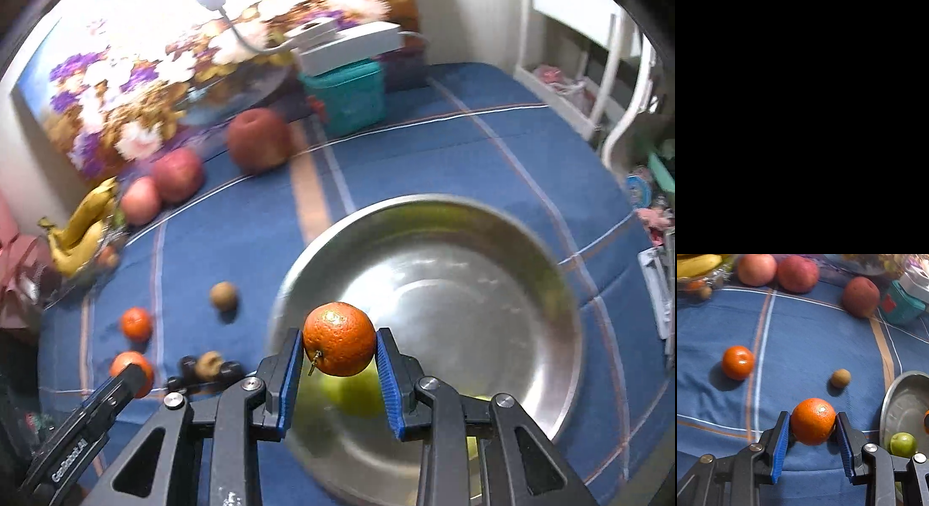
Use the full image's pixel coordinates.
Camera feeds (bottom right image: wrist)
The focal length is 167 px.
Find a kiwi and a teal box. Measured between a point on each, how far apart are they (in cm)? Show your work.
Kiwi: at (841, 378), depth: about 20.8 cm
Teal box: at (903, 305), depth: about 29.5 cm
Gap across the image: about 21.6 cm
Depth gap = 29.5 - 20.8 = 8.7 cm
Total distance = sqrt(gap across the image^2 + depth gap^2) = sqrt(21.6^2 + 8.7^2) = 23.3 cm
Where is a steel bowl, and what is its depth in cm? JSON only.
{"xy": [903, 395], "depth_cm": 25.4}
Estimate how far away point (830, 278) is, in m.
0.327
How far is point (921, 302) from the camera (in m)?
0.287
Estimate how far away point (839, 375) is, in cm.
20.9
